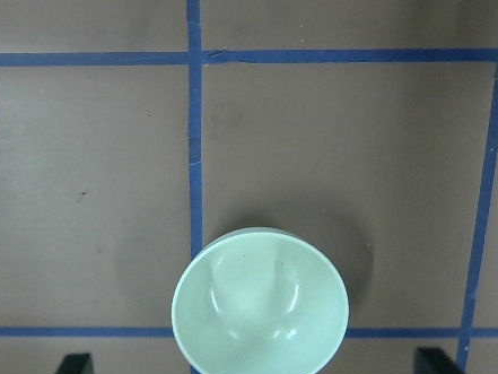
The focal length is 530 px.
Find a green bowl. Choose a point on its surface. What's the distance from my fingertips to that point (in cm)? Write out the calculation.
Where the fingertips would meet: at (249, 360), depth ≈ 16.0 cm
Green bowl: at (260, 306), depth ≈ 45.4 cm
Ahead = object depth - fingertip depth = 45.4 - 16.0 = 29.4 cm
Right of the fingertips ≈ 3.1 cm
Down from the fingertips ≈ 5.9 cm
Straight-line distance = √(ahead² + right² + down²) = √(29.4² + 3.1² + 5.9²) = 30.1 cm
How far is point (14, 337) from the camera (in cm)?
47.3
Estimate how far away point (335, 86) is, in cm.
40.8
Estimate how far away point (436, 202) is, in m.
0.430
